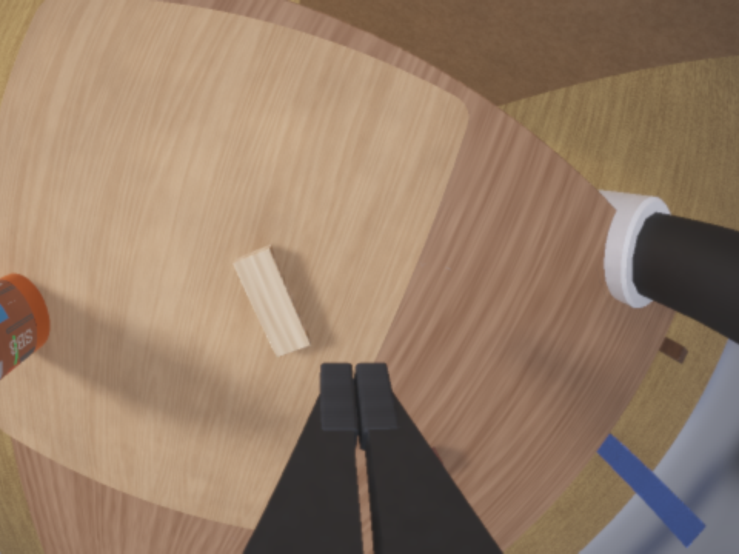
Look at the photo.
<question>How far must you still advance to be level with the spot at [183, 333]?</question>
<answer>0.074 metres</answer>
<question>Determine whether the gripper is lined up with the spot at [245, 368] to a tolerance of 0.051 metres. Answer yes or no.</question>
<answer>No</answer>
<question>Given the gripper's current pointing direction, how far ahead of the fingertips is the block at [273, 300]?</question>
<answer>0.072 metres</answer>
<question>How far forward is the spot at [245, 368], measured from the fingertips along where the gripper points?</question>
<answer>0.073 metres</answer>
<question>For this image, determine the depth of the spot at [128, 343].</question>
<answer>0.180 metres</answer>
<question>Do you need to move left to be aligned with the block at [273, 300]? Answer yes or no.</question>
<answer>Yes</answer>
